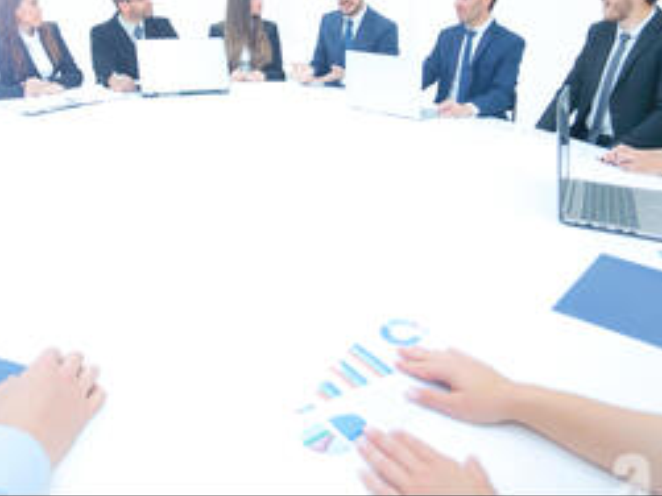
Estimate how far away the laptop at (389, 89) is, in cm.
261.3
